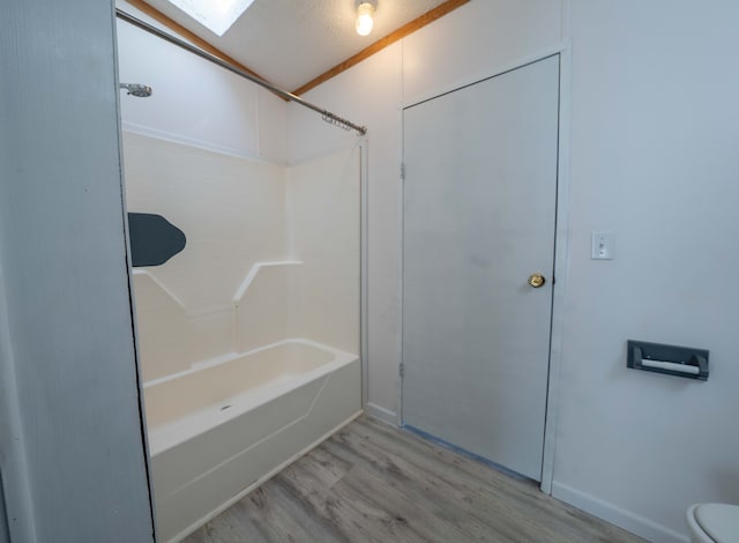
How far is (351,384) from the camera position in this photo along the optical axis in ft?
6.53

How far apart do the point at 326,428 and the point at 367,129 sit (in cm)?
201

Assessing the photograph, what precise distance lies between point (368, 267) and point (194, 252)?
3.97ft

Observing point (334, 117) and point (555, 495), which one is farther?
point (334, 117)

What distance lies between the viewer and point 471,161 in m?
1.52

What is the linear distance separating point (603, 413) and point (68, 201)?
1844 millimetres

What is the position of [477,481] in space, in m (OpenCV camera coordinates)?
(0.57, 1.10, 1.47)

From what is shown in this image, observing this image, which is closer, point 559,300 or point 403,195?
point 559,300

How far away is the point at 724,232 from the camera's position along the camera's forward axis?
3.28 feet

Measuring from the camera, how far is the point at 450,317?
1.66 metres

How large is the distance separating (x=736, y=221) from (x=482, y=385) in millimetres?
1193

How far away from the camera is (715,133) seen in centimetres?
100

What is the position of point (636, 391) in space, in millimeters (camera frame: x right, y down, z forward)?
(1110, 496, 1167)

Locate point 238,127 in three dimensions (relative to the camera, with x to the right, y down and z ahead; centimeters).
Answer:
(-101, -111, 216)

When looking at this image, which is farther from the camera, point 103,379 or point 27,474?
point 103,379

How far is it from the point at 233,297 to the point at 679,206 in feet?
8.26

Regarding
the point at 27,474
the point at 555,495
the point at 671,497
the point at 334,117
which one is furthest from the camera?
the point at 334,117

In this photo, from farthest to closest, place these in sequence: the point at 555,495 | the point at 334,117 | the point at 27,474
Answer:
the point at 334,117
the point at 555,495
the point at 27,474

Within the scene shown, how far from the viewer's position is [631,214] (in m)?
1.14

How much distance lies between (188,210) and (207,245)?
26 centimetres

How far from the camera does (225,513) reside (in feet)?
4.25

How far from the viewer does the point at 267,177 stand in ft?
7.68

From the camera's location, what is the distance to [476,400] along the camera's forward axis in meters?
1.59
